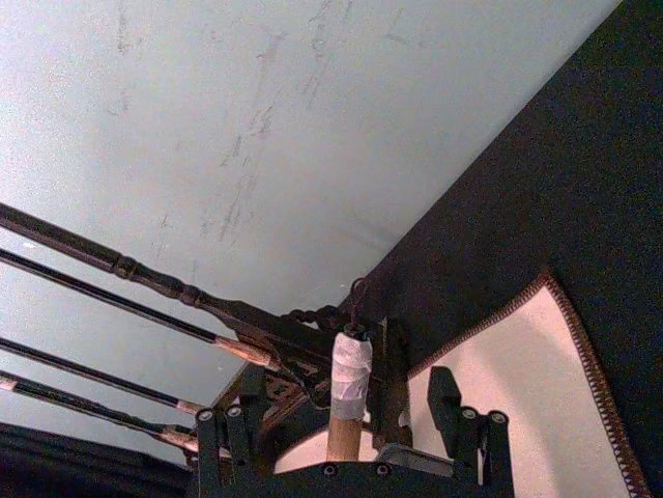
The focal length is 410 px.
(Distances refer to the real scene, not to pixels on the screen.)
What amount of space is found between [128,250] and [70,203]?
7.8 cm

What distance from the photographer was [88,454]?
942mm

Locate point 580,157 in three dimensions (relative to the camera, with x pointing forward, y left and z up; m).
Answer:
(0.229, -0.143, 0.052)

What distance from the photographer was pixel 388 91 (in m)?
0.314

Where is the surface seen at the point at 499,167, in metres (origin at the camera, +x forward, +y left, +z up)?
(0.301, -0.126, 0.061)

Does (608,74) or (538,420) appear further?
(608,74)

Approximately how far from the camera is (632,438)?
14.9 centimetres

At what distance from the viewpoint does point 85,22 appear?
29.9cm

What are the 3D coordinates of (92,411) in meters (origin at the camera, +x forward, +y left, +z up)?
(0.379, 0.221, -0.152)

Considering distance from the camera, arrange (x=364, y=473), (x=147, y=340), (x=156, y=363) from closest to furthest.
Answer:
(x=364, y=473) < (x=147, y=340) < (x=156, y=363)

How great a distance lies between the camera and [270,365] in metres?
0.268

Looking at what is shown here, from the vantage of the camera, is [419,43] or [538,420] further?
[419,43]

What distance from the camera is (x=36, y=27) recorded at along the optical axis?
12.00 inches

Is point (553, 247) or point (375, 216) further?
point (375, 216)

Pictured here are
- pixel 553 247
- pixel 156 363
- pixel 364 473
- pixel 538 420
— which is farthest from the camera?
pixel 156 363

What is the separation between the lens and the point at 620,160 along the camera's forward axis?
0.203 m

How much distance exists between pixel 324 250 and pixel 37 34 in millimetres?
303

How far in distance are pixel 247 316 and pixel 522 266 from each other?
16.8cm

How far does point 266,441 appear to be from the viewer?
18.43 inches

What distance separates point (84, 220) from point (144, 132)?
15.4 centimetres

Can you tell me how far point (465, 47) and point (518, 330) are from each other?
199 millimetres

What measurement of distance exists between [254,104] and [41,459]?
3.325ft

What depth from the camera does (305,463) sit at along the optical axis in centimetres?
39.1
